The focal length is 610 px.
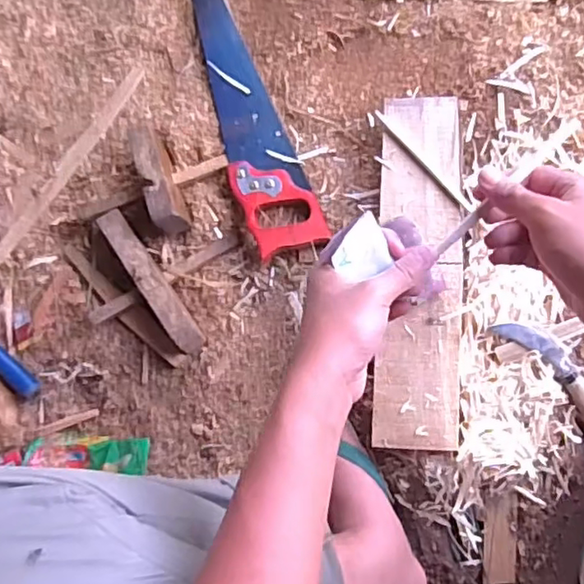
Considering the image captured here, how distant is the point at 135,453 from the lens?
0.76 meters

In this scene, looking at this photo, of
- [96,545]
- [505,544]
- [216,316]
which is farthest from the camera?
[216,316]

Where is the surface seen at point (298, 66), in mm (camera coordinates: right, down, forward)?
(15, -295, 812)

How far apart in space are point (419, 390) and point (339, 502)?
0.15 metres

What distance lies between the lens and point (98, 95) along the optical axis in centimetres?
88.1

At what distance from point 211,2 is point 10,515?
2.317ft

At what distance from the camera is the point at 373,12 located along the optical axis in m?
0.80

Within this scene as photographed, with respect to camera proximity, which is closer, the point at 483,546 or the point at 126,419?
the point at 483,546

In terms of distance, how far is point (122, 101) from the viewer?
86.9 centimetres

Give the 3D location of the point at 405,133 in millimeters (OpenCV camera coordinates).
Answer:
(136, -185, 701)

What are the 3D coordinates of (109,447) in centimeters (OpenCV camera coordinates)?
(-20.5, 18.3, 76.6)

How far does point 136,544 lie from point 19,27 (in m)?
0.80

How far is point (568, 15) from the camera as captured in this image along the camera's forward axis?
73.5 cm

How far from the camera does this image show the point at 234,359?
0.79m

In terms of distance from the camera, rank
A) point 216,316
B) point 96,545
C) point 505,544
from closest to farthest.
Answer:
point 96,545, point 505,544, point 216,316

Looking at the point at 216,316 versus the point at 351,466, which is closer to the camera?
the point at 351,466

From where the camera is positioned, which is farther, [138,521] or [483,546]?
[483,546]

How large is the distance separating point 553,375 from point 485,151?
28.7 centimetres

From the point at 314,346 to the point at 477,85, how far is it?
1.664ft

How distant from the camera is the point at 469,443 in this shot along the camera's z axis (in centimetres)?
64.8

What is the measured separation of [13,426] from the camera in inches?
32.41

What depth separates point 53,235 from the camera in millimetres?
861

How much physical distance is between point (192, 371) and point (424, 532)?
0.34m
